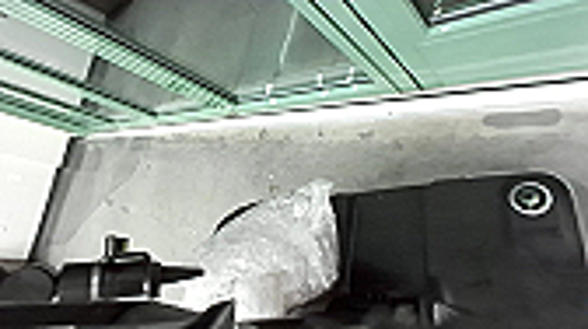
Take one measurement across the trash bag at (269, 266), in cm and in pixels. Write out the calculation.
Actual size: about 18.3 cm
Edge pixels: (239, 214), (292, 305)
Apparent size = sqrt((292 - 239)^2 + (305 - 214)^2) = 105 px
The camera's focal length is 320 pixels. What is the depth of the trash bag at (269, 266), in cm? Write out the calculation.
Distance = focal length * actual size / apparent size = 320 * 18.3 / 105 = 55.8 cm
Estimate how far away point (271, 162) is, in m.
1.308
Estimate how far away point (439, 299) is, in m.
0.543
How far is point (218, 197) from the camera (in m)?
1.484
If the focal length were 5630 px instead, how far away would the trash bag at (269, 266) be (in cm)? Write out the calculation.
Distance = focal length * actual size / apparent size = 5630 * 18.3 / 105 = 981.2 cm
